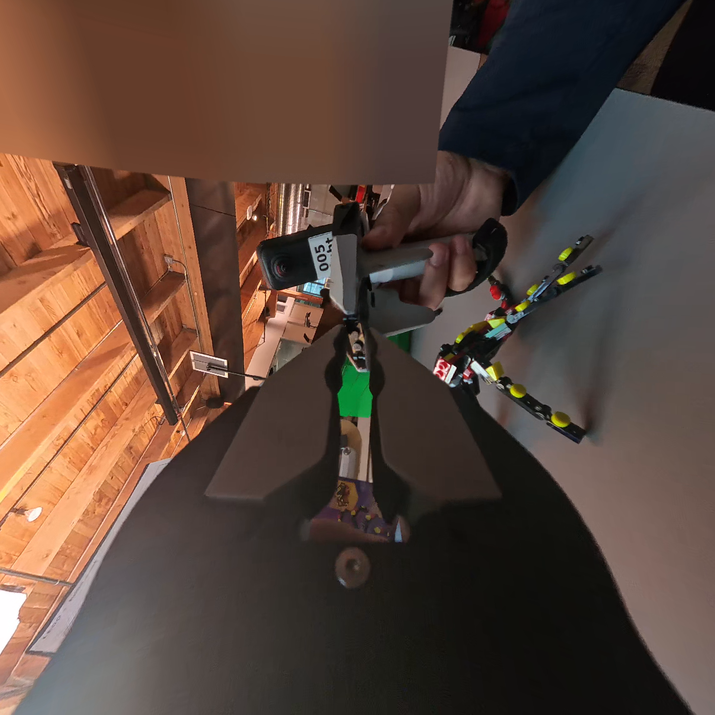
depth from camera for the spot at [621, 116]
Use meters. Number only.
0.178
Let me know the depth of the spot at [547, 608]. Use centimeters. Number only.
4.5
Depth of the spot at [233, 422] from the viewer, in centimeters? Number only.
8.2
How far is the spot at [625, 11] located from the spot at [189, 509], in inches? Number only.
12.7
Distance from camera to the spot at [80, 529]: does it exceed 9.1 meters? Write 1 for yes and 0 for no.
0
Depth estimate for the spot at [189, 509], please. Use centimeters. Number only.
6.2
